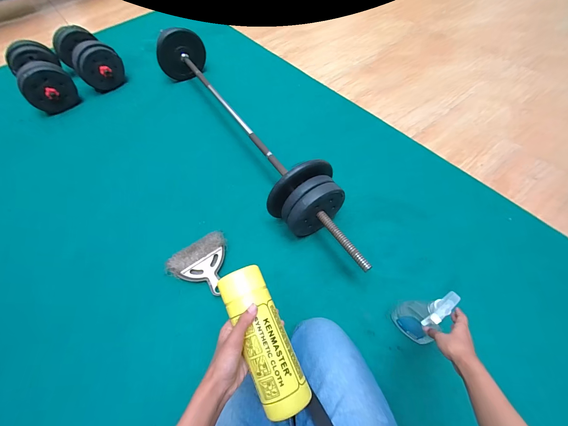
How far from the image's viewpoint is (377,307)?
728mm

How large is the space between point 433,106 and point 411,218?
0.55 m

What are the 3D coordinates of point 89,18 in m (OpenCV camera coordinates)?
(-1.180, -1.178, 1.713)

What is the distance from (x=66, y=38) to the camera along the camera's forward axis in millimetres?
1189

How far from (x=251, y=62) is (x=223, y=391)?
4.567ft

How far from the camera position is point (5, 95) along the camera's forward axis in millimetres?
1213

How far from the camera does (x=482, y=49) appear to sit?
4.471ft

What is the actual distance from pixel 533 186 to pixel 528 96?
47.8 centimetres

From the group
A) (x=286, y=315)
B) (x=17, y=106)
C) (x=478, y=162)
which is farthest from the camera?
(x=17, y=106)

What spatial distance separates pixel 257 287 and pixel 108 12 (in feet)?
7.26

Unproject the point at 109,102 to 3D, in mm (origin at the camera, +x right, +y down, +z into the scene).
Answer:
(-796, -501, 1285)

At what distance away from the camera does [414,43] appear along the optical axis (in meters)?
1.42

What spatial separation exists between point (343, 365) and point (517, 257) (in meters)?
0.68

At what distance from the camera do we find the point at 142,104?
127.5 cm

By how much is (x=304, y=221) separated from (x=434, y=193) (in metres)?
0.49

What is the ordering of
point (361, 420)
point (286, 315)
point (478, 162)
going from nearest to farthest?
point (361, 420) < point (286, 315) < point (478, 162)

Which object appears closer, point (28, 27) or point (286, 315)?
point (286, 315)

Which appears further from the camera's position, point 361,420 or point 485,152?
point 485,152

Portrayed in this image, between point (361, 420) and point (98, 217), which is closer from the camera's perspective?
point (361, 420)

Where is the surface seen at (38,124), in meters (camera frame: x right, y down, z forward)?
(-1.050, -0.378, 1.208)

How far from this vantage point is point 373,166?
3.230 ft

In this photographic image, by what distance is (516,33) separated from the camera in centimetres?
139.4

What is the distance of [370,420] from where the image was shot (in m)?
0.43
